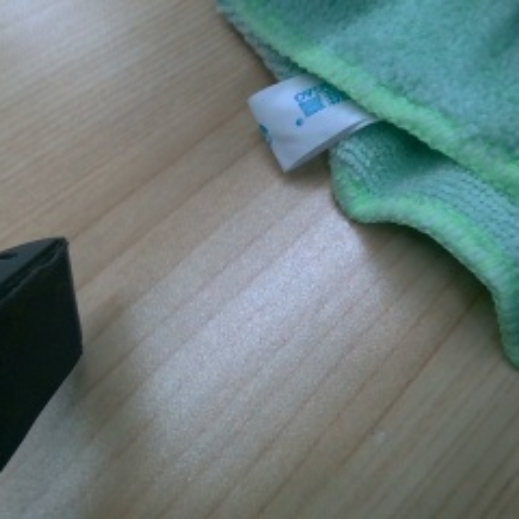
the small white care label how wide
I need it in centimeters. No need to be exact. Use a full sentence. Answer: The small white care label measures 2 cm across.
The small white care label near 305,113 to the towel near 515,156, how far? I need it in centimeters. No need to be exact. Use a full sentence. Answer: Between the small white care label near 305,113 and the towel near 515,156, the distance is 5 cm.
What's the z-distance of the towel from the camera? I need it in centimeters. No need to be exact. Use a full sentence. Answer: The scene depth at the towel is 9 cm.
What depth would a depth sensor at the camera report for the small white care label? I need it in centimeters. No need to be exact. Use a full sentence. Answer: The camera sees the small white care label at a depth of 11 cm.
